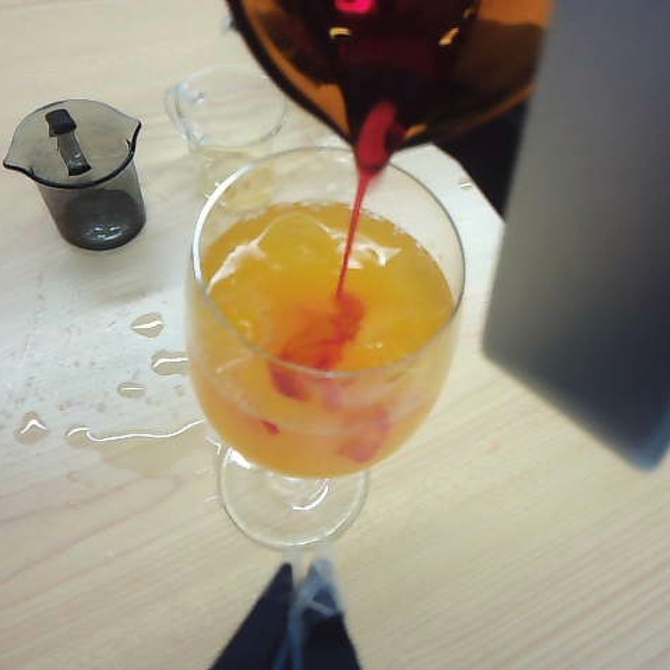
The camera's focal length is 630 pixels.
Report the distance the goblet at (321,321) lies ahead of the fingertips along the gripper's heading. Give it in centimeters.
8.2 cm ahead.
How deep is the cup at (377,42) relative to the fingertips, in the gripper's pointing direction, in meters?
The cup at (377,42) is 0.063 m ahead.
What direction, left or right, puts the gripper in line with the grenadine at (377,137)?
Pretty sure it's right.
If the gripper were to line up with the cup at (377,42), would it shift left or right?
Right!
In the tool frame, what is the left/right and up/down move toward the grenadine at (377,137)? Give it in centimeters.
Go 1.2 cm to the right and 5.5 cm up.
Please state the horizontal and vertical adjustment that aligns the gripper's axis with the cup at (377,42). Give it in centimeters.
In the gripper frame, pointing the fingers straight at the cup at (377,42) calls for a shift of 1.2 cm to the right and 7.0 cm up.
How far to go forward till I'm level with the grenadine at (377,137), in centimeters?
5.2 cm along the approach axis.
